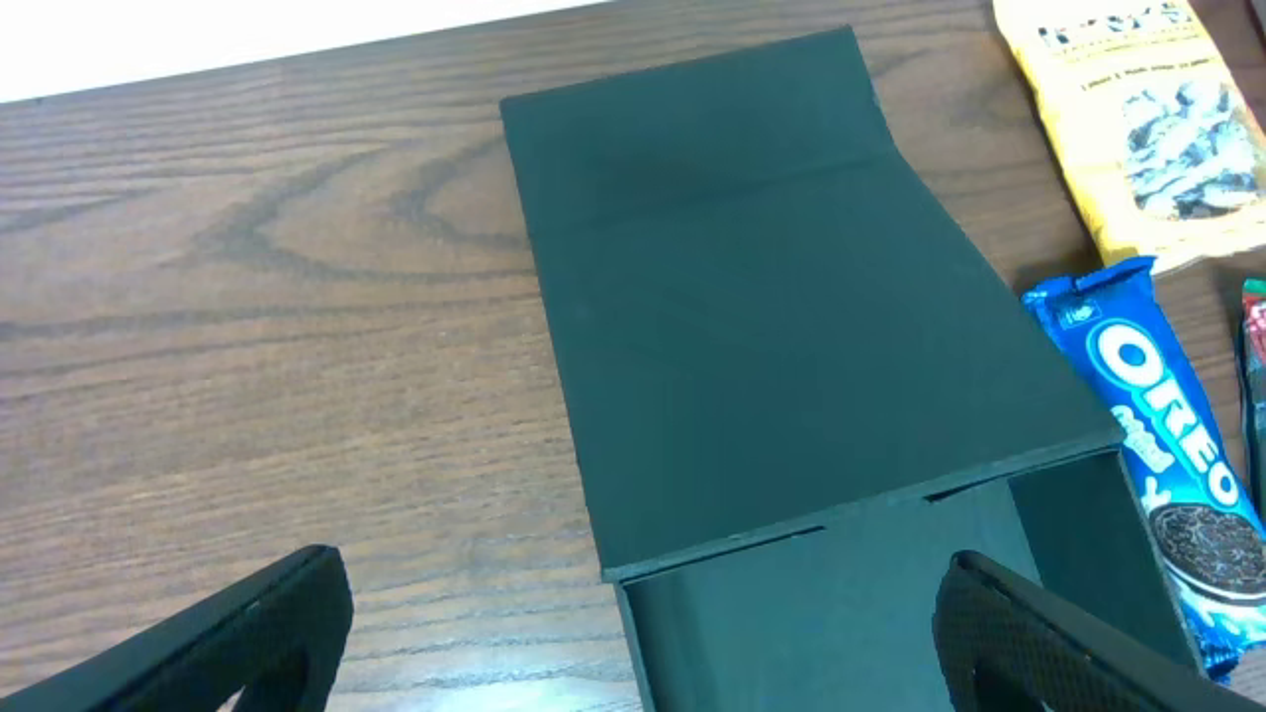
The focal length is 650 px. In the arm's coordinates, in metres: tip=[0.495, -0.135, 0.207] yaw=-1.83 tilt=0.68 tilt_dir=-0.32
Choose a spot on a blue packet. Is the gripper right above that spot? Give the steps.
Blue packet: at (1096, 309)
Going straight down, the gripper lands at: (614, 538)
Offset right in the picture ~ 0.224 m
Offset up in the picture ~ 0.103 m
Picture right, in the arm's axes = (cos(yaw), sin(yaw)) = (cos(-1.83), sin(-1.83)) = (-0.256, -0.967)
Picture up, in the arm's axes = (-sin(yaw), cos(yaw)) = (0.967, -0.256)
Move = offset right * picture right + offset up * picture up = 0.224 * (-0.256, -0.967) + 0.103 * (0.967, -0.256) = (0.042, -0.243) m
New position = tip + move = (0.495, -0.135) + (0.042, -0.243) = (0.537, -0.378) m
Distance to move = sqrt(0.042**2 + (-0.243)**2) = 0.247 m
Lined up (within 0.02 m)? 0.247 >= 0.02, so no
